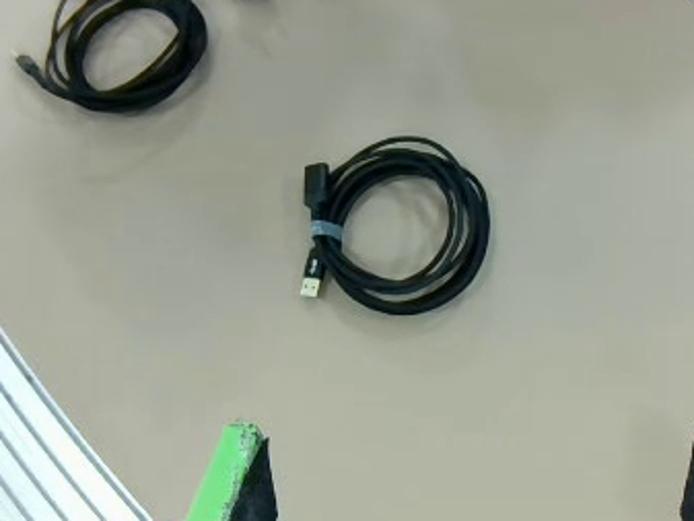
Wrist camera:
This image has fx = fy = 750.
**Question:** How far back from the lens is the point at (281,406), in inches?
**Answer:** Somewhere near 19.7 inches.

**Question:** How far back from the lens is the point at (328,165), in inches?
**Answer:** Somewhere near 20.9 inches.

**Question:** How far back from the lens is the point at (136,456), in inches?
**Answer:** Somewhere near 19.6 inches.

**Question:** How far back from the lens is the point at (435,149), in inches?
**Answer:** Somewhere near 21.3 inches.

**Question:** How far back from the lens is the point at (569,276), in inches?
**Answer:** Somewhere near 20.2 inches.

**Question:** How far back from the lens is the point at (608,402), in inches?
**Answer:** Somewhere near 19.2 inches.

